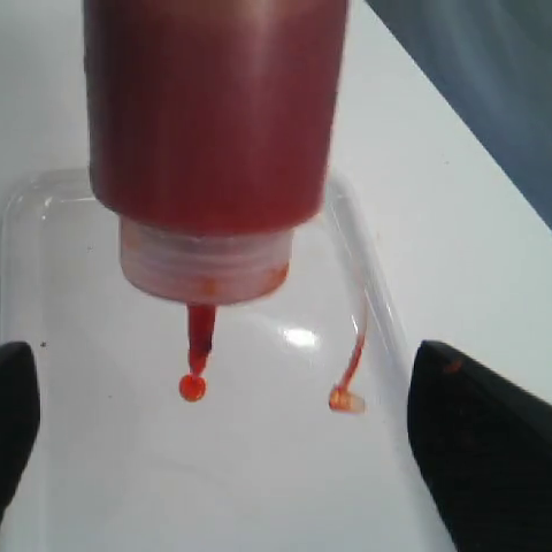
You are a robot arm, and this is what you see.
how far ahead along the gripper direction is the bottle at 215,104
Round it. approximately 0.02 meters
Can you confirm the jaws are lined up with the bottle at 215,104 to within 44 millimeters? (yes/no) no
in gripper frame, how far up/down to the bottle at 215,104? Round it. up by 0.06 meters
